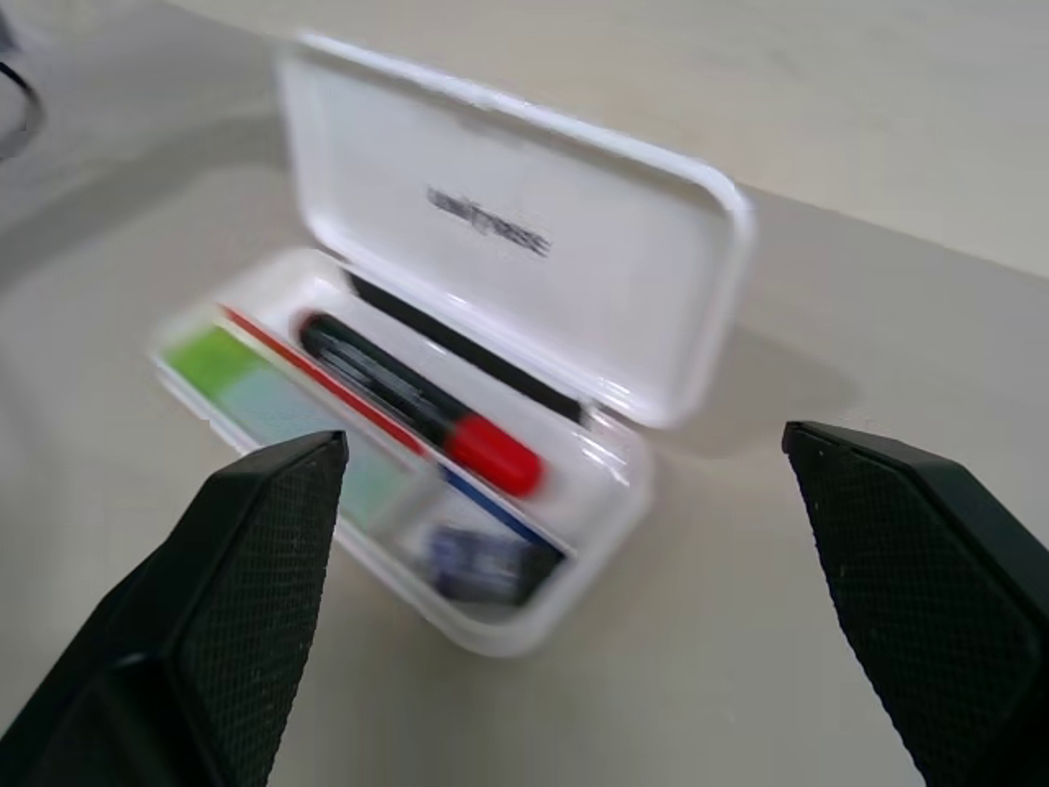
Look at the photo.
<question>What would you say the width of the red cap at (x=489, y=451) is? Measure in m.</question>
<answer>0.017 meters.</answer>
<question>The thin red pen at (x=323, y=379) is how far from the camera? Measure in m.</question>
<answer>0.250 meters.</answer>
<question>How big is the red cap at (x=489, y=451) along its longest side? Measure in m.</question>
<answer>0.035 meters.</answer>
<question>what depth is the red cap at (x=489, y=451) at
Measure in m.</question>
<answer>0.224 meters.</answer>
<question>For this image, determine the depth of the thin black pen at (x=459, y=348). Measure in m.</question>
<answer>0.265 meters.</answer>
